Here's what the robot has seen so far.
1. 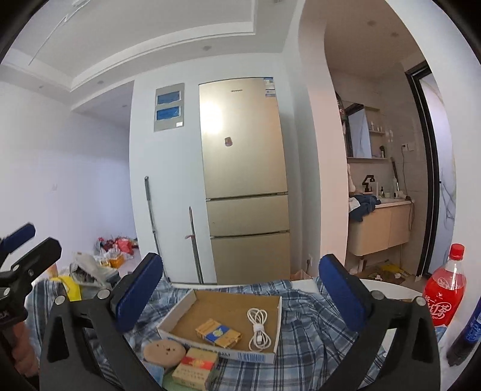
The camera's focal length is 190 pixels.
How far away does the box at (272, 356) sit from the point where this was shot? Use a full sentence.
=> Along the camera's viewing axis, the box at (272, 356) is 22 cm out.
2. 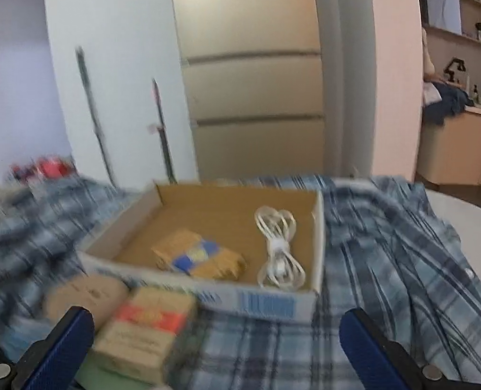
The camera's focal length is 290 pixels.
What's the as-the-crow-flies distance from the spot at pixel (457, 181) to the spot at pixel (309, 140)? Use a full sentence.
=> The vector from the spot at pixel (457, 181) to the spot at pixel (309, 140) has a length of 89 cm.
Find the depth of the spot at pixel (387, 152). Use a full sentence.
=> The spot at pixel (387, 152) sits 118 cm from the camera.
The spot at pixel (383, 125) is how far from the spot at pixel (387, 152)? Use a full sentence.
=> The segment joining the spot at pixel (387, 152) and the spot at pixel (383, 125) has a length of 13 cm.
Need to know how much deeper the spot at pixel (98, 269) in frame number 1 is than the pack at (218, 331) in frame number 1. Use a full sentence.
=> Measured from the camera, the spot at pixel (98, 269) in frame number 1 sits behind the pack at (218, 331) in frame number 1 by 15 cm.
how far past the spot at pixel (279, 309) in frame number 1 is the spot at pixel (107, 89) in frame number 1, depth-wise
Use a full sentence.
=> Measured from the camera, the spot at pixel (107, 89) in frame number 1 sits behind the spot at pixel (279, 309) in frame number 1 by 124 cm.
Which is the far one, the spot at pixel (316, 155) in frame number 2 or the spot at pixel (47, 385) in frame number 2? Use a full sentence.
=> Between the spot at pixel (316, 155) in frame number 2 and the spot at pixel (47, 385) in frame number 2, the greater distance from the camera belongs to the spot at pixel (316, 155) in frame number 2.
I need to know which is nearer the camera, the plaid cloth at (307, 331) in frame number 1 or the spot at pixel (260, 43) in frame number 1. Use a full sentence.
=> Between the plaid cloth at (307, 331) in frame number 1 and the spot at pixel (260, 43) in frame number 1, the lens is nearest to the plaid cloth at (307, 331) in frame number 1.
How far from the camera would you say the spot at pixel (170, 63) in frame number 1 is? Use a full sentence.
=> The distance from the camera to the spot at pixel (170, 63) in frame number 1 is 150 cm.
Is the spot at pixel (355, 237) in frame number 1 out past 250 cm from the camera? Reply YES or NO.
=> NO
